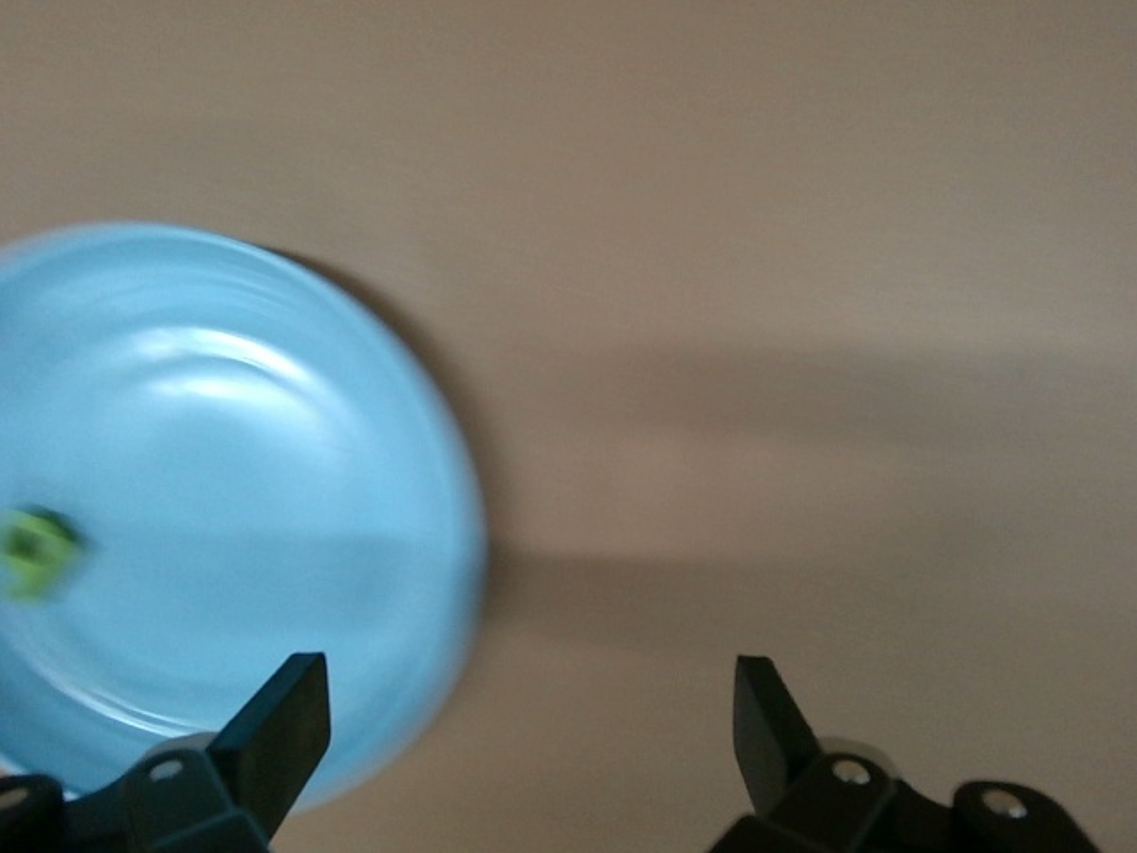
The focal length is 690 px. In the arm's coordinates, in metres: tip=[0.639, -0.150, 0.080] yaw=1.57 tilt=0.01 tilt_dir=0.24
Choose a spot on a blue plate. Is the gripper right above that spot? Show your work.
Blue plate: pixel (251, 457)
Spot straight below the gripper: (545, 585)
Error right in the image: about -0.099 m
Error up in the image: about 0.049 m
Image right, in the arm's axes = (cos(yaw), sin(yaw)) = (cos(1.57), sin(1.57)) = (0.001, 1.000)
Image up, in the arm's axes = (-sin(yaw), cos(yaw)) = (-1.000, 0.001)
Move = error right * image right + error up * image up = -0.099 * (0.001, 1.000) + 0.049 * (-1.000, 0.001) = (-0.049, -0.099) m
New position = tip + move = (0.639, -0.150) + (-0.049, -0.099) = (0.590, -0.249) m
Distance to move = sqrt((-0.049)^2 + (-0.099)^2) = 0.110 m
Lined up (within 0.02 m)? 0.110 >= 0.02, so no
